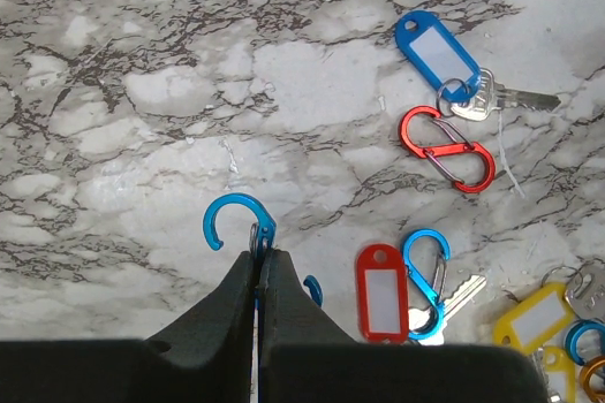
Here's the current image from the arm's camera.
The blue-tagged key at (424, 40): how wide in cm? 2.3 centimeters
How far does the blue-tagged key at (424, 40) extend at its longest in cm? 4.9 centimeters
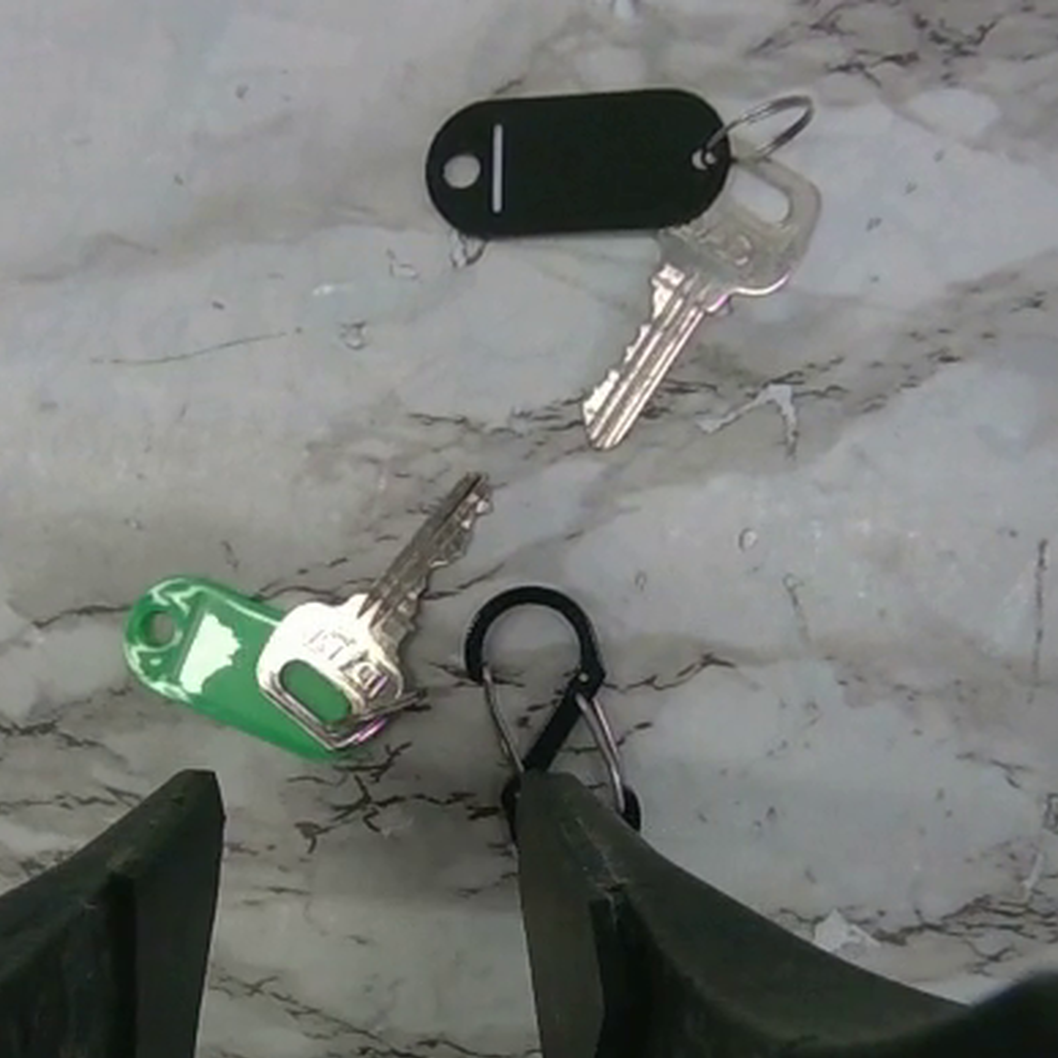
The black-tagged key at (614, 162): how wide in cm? 2.1 centimeters
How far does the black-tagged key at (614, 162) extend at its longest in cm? 4.9 centimeters
